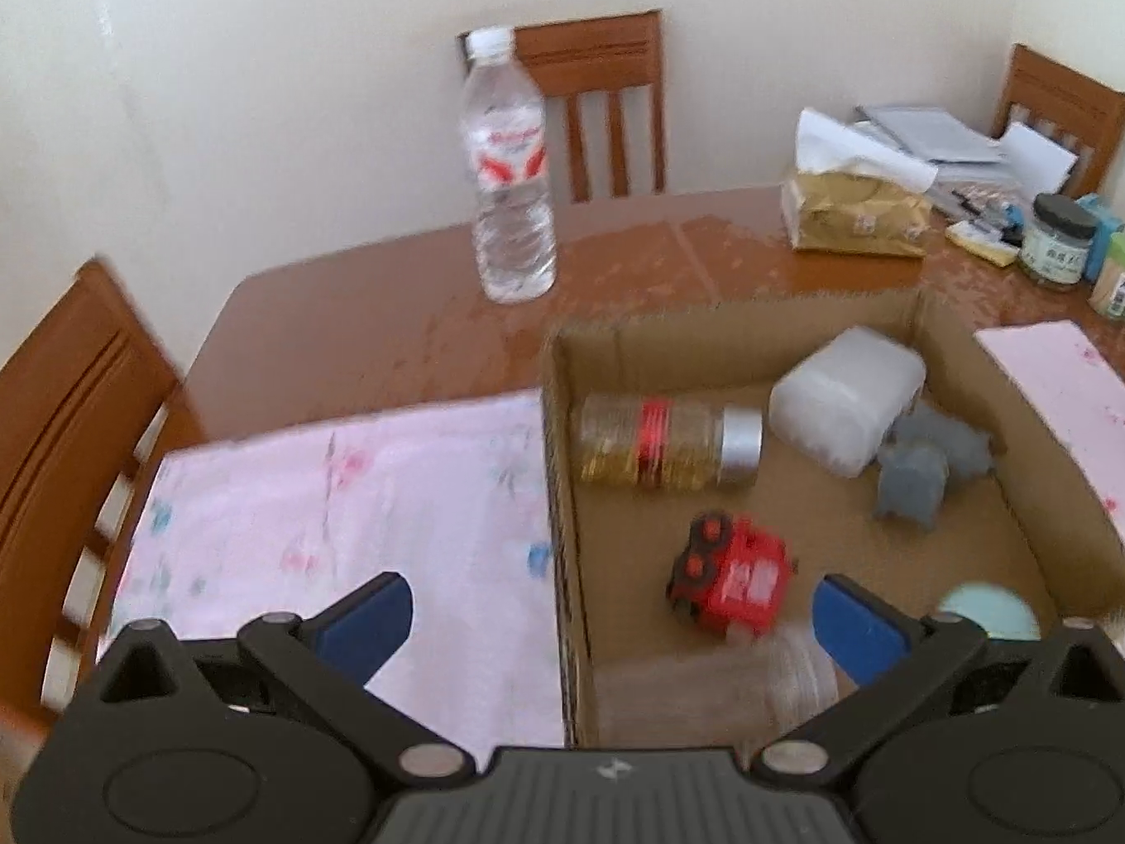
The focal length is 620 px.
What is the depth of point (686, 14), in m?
1.02
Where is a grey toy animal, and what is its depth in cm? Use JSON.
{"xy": [923, 473], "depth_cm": 26.6}
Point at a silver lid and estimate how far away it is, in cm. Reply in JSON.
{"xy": [740, 445], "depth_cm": 30.1}
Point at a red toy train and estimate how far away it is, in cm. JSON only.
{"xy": [733, 577], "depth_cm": 25.4}
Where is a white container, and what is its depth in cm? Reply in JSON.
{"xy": [849, 399], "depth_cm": 31.2}
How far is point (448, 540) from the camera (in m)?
0.33
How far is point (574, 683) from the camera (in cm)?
19.5
